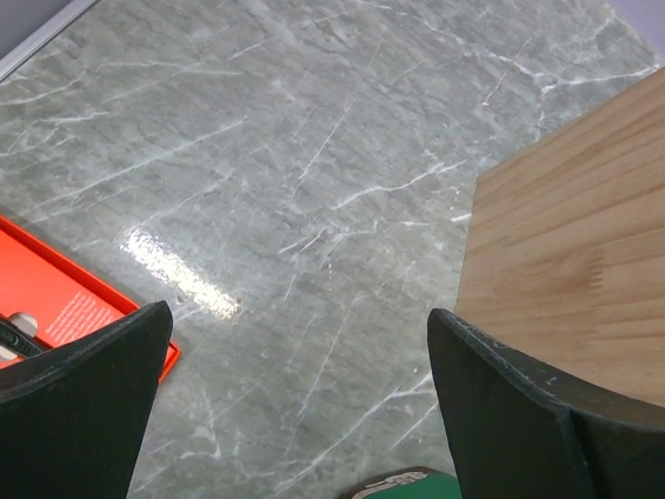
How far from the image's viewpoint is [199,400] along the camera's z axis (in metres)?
0.292

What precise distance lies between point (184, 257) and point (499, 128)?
0.300 metres

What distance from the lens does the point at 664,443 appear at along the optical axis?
49mm

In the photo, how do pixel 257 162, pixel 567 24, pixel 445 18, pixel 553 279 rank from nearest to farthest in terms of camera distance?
pixel 553 279
pixel 257 162
pixel 445 18
pixel 567 24

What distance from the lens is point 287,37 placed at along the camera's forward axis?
14.65 inches

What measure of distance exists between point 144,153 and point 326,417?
222mm

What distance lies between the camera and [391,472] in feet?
1.061

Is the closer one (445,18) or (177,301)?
(177,301)

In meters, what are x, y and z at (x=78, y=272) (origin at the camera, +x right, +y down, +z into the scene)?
(-0.151, 0.014, 0.267)

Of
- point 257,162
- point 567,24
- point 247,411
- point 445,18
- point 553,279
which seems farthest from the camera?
point 567,24

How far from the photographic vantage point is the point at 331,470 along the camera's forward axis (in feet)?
1.017

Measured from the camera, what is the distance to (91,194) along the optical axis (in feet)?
0.977

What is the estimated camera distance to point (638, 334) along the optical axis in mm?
217

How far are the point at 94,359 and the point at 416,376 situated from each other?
0.283m

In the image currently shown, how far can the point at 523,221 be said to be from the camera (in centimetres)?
32.5

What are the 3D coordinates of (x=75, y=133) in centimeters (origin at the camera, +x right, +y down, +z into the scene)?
(-17.2, -7.8, 30.3)

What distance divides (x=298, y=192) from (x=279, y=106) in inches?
2.76

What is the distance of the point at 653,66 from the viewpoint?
20.33 inches

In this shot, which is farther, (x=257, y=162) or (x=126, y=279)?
(x=257, y=162)

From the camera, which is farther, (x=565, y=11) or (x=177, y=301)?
(x=565, y=11)

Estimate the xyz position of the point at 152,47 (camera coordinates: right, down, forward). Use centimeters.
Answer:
(-13.2, -14.7, 33.3)

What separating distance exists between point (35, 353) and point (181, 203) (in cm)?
12.9

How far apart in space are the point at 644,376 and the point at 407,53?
1.027 ft
